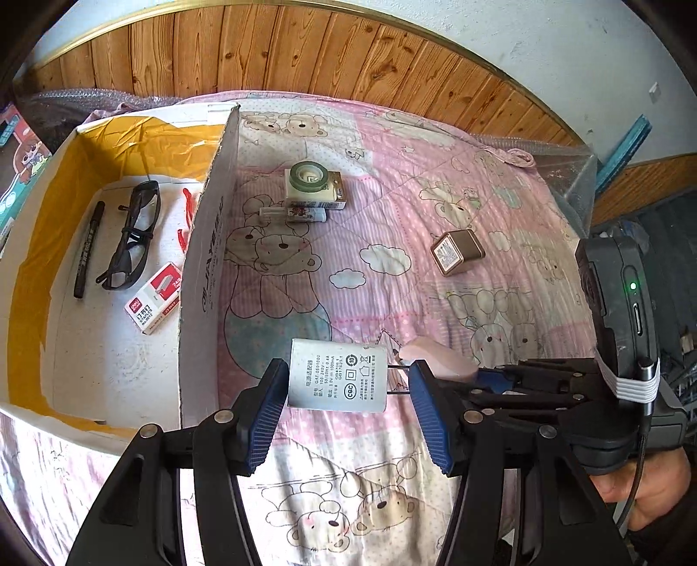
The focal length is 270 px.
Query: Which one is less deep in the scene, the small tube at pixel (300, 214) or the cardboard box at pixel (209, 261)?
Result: The cardboard box is closer.
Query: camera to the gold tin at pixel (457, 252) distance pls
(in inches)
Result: Depth: 12.3 inches.
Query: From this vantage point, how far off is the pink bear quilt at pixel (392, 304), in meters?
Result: 0.303 meters from the camera.
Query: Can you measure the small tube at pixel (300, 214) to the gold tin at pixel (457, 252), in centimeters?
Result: About 19.8 centimeters.
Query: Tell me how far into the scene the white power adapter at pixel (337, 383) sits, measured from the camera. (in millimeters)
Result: 104 millimeters from the camera.
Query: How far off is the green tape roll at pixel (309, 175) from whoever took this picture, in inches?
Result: Around 12.1 inches.
